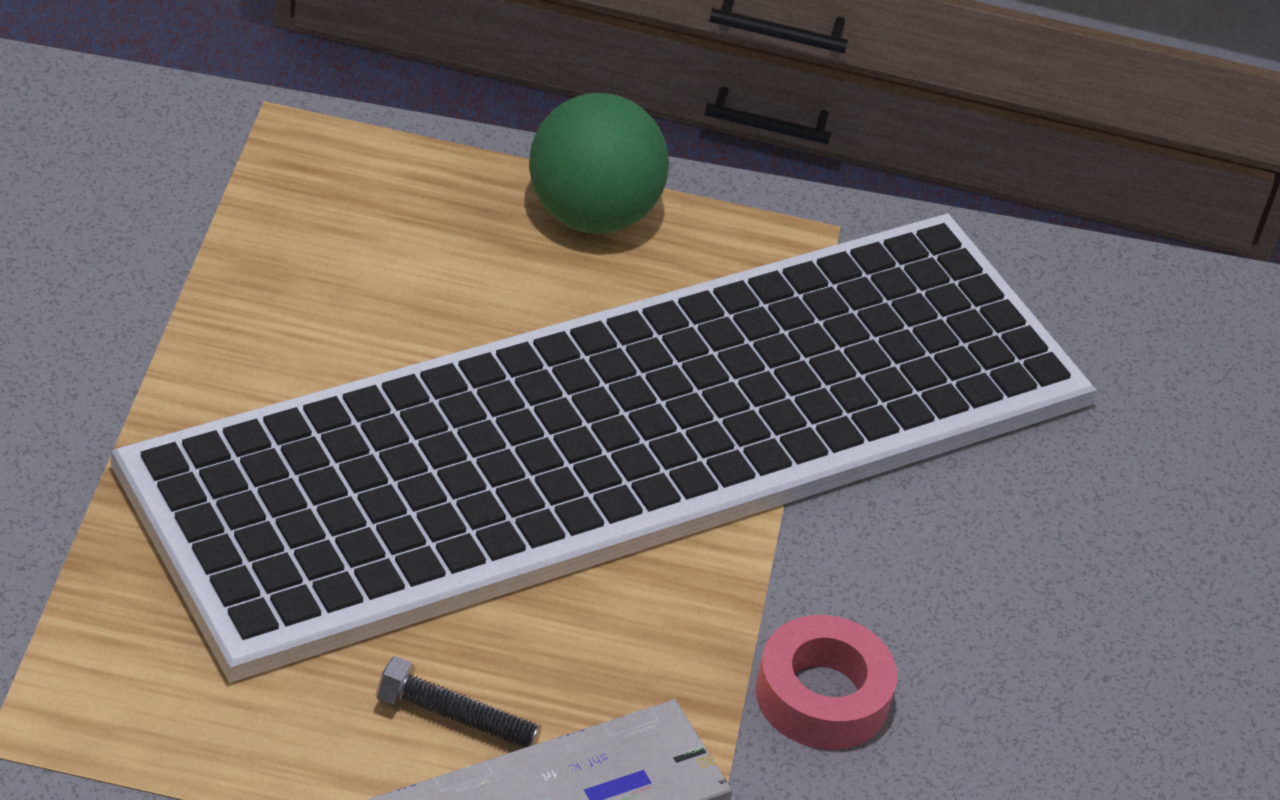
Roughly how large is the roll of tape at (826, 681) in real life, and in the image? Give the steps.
Real size ≈ 5.6 cm
Endpoints: (760, 663), (890, 700)
Size in pixels = sqrt((890 - 760)^2 + (700 - 663)^2) = 135 px
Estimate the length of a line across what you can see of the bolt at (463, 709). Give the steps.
Real size ≈ 6.9 cm
Endpoints: (381, 676), (538, 739)
Size in pixels = sqrt((538 - 381)^2 + (739 - 676)^2) = 169 px
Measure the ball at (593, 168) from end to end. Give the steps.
Real size ≈ 6.5 cm
Endpoints: (549, 212), (648, 114)
Size in pixels = sqrt((648 - 549)^2 + (212 - 114)^2) = 139 px
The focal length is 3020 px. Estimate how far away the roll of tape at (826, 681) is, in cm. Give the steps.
Distance = focal length * real size / size in pixels = 3020 * 5.6 / 135 = 125.3 cm
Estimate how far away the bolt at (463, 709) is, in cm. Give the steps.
Distance = focal length * real size / size in pixels = 3020 * 6.9 / 169 = 123.3 cm
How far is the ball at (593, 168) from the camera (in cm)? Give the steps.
Distance = focal length * real size / size in pixels = 3020 * 6.5 / 139 = 141.2 cm
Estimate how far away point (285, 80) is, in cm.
258.2
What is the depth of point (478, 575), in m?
1.273
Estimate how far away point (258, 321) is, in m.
1.382
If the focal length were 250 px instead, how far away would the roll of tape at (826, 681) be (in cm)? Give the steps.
Distance = focal length * real size / size in pixels = 250 * 5.6 / 135 = 10.4 cm
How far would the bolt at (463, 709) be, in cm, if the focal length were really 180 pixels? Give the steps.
Distance = focal length * real size / size in pixels = 180 * 6.9 / 169 = 7.3 cm
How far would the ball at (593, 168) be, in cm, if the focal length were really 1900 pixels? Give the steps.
Distance = focal length * real size / size in pixels = 1900 * 6.5 / 139 = 88.8 cm
